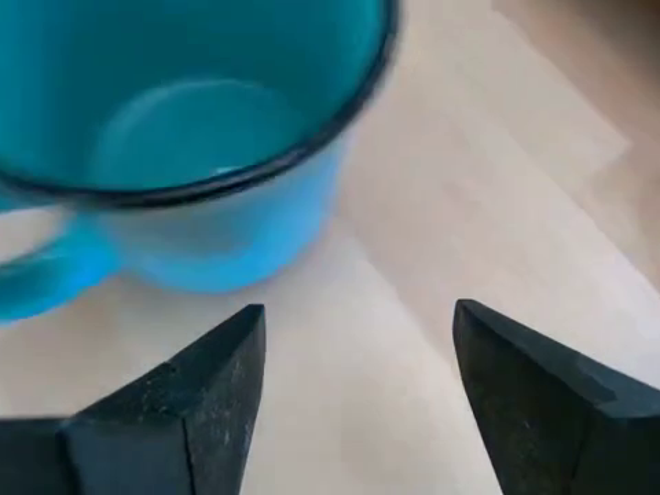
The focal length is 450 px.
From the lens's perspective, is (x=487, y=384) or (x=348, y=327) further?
(x=348, y=327)

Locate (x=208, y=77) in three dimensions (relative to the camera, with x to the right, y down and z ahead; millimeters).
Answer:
(-51, -71, 186)

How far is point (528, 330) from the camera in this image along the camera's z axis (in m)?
0.090

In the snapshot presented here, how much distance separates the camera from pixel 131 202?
81 millimetres

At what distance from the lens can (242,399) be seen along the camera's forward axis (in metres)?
0.081

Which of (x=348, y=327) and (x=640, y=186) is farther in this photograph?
(x=640, y=186)

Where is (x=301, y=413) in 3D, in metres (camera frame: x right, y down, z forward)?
(-0.010, 0.058, 0.156)

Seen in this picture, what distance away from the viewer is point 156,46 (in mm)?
168

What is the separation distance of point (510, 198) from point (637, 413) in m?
0.148

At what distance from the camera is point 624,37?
23.6cm

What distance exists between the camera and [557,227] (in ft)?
0.632

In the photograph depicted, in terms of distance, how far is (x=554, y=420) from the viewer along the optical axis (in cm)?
7.0

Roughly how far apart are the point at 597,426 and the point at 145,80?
0.608ft

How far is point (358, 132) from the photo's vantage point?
199 millimetres

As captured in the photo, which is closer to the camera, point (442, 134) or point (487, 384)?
point (487, 384)

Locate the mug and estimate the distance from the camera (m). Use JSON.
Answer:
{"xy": [154, 112], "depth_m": 0.182}

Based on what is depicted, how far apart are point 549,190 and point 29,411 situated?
0.723 feet

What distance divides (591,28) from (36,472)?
29.0 cm
